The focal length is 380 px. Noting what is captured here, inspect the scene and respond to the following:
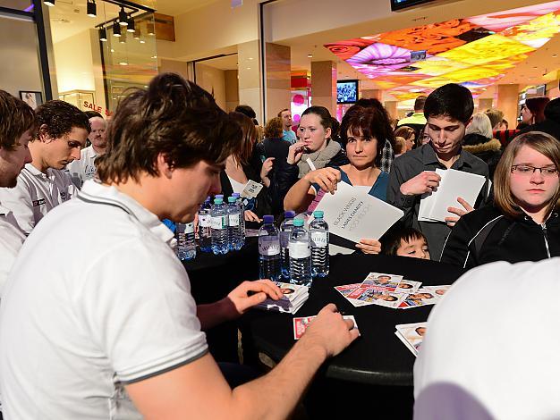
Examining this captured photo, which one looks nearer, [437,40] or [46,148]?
[46,148]

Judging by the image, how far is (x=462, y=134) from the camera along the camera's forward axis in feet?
7.32

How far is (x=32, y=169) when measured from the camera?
116 inches

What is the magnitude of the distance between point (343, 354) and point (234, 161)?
239 cm

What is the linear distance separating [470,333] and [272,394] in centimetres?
49

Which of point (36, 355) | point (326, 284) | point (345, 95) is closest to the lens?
point (36, 355)

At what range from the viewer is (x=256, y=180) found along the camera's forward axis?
3.67m

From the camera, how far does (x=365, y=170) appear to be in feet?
7.73

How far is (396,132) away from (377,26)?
10.7 feet

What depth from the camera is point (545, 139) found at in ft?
5.57

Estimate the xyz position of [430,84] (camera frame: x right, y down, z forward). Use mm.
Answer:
(8177, -6819, 20375)

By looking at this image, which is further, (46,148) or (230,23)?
(230,23)

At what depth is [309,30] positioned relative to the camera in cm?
825

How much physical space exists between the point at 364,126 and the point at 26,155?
5.89 feet

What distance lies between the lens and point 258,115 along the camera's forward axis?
30.2 ft

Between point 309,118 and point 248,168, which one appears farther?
point 248,168

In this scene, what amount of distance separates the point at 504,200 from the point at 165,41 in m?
11.2

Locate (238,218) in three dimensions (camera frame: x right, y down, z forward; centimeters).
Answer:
(-26, 5, 237)

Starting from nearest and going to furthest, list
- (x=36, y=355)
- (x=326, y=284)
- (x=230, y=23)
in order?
(x=36, y=355)
(x=326, y=284)
(x=230, y=23)

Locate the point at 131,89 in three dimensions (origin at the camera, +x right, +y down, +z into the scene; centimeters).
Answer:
(-41, -33, 103)

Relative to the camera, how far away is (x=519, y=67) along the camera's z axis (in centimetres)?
1590

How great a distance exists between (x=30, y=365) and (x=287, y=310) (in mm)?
812

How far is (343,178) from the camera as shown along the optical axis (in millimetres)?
2299
